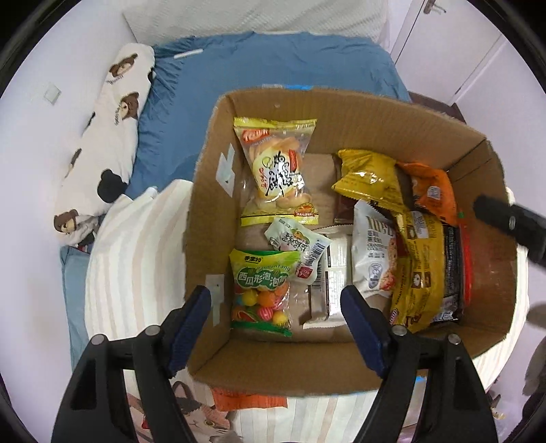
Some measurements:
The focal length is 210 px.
distance between the yellow-and-black pack near (423,272) and the white cookie pouch near (373,252) ... 2.6 inches
measured depth of the white cookie pouch near (373,252) ... 7.2 inches
the small white packet near (297,246) z distance from camera ... 7.8 inches
camera range to the cardboard box near (341,112) ... 7.0 inches
depth at the crumpled yellow bag near (370,179) ... 7.8 inches
the crumpled yellow bag near (370,179) / the cardboard box near (341,112) distance ... 2.9 inches
